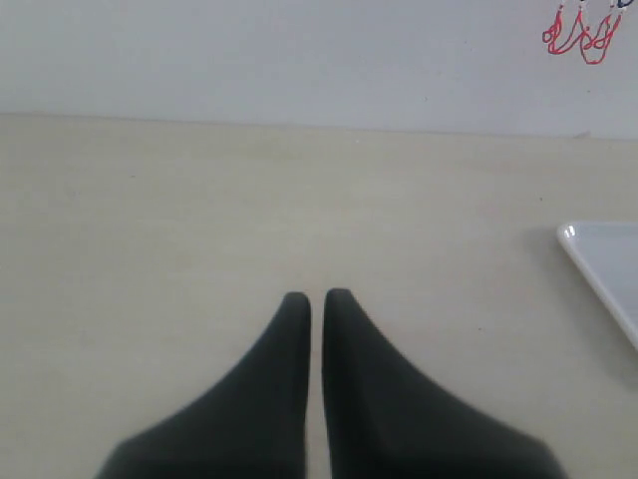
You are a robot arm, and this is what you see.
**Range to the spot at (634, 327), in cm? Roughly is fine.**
Approximately 37 centimeters.

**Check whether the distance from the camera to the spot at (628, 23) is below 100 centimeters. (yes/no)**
Yes

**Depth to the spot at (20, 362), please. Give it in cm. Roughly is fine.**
Depth: 34 centimeters.

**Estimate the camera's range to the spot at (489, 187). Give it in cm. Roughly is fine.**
Approximately 57 centimeters.

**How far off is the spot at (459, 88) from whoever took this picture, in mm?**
Around 652 millimeters.

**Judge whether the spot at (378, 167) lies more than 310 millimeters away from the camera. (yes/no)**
Yes

